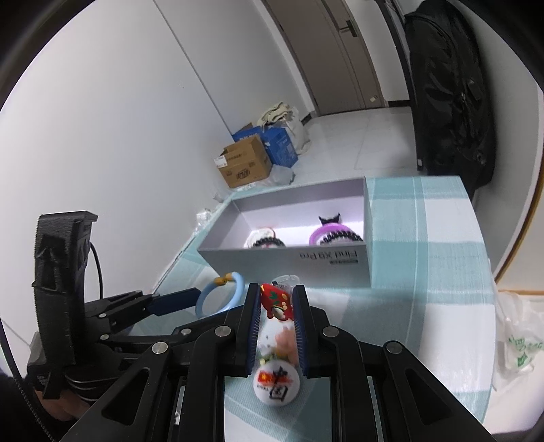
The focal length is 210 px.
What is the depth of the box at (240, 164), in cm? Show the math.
Actual size ≈ 28.7 cm
Edges: (221, 174), (266, 152)
Size in pixels = √((266 − 221)² + (174 − 152)²) = 50 px
Distance from the camera = focal length × actual size / size in pixels = 210 × 28.7 / 50 = 120.5 cm
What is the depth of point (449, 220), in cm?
18.0
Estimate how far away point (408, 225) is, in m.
0.206
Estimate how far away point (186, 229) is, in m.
1.094
